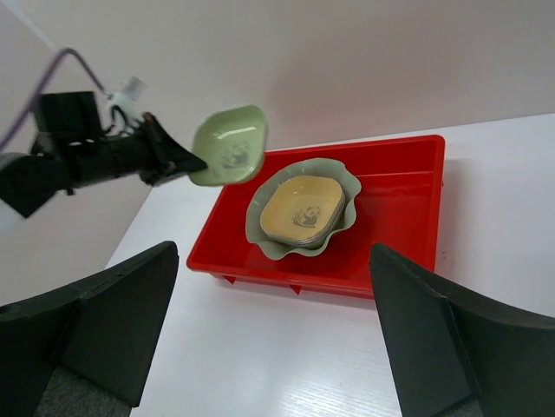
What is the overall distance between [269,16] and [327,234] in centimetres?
39.3

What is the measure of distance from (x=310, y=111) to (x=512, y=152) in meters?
0.392

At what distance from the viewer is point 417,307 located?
3.71 inches

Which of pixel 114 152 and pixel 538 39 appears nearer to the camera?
pixel 114 152

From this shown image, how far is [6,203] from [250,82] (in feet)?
1.644

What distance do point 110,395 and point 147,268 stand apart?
1.54 inches

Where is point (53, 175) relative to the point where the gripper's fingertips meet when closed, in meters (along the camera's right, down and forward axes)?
(-0.259, -0.054, 0.235)

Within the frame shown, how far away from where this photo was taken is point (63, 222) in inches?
31.73

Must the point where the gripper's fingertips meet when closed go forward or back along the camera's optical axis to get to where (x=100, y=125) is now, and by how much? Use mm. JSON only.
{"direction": "forward", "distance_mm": 281}

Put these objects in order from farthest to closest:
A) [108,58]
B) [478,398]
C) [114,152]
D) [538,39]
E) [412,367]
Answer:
[108,58] → [538,39] → [114,152] → [412,367] → [478,398]

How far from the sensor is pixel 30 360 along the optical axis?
6.4cm

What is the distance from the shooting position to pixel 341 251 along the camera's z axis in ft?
1.970

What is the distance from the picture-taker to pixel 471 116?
0.641 m

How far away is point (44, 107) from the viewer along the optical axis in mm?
384

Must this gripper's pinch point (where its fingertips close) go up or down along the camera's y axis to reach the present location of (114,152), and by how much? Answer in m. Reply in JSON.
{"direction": "up", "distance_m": 0.091}

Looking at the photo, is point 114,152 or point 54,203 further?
point 54,203

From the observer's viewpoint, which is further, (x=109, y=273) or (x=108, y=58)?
(x=108, y=58)

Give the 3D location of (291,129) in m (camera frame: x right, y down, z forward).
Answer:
(0.016, -0.179, 0.804)

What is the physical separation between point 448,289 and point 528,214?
0.523m

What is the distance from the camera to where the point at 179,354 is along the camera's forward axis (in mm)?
618

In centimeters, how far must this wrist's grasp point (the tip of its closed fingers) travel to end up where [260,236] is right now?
48.3

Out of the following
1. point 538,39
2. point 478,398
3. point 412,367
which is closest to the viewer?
point 478,398

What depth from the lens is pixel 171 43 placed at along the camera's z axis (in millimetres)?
698

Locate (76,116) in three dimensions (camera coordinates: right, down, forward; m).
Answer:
(-0.252, -0.108, 0.407)

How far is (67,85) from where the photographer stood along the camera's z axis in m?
0.823

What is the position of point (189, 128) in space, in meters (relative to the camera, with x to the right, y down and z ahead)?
(-0.254, -0.207, 0.903)

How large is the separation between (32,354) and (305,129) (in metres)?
0.760
